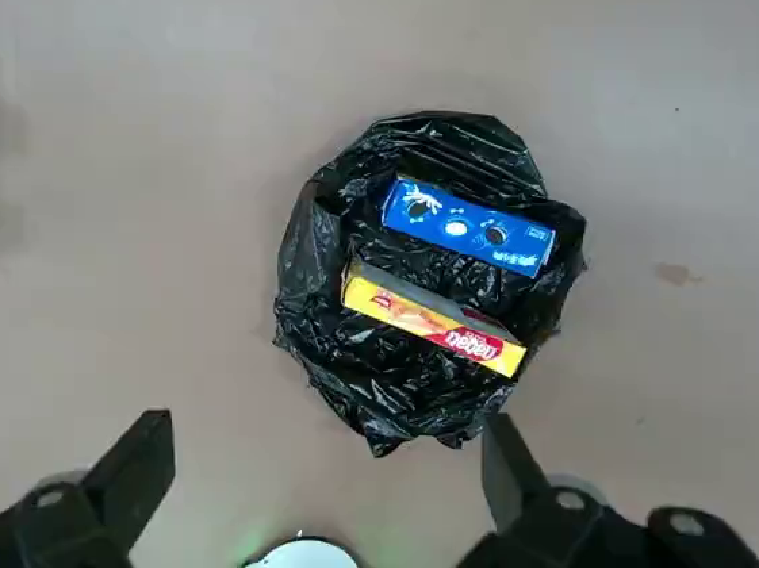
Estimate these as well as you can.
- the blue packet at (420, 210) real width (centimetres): 5.1
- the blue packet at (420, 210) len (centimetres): 18.2
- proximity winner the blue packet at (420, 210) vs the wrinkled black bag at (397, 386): blue packet
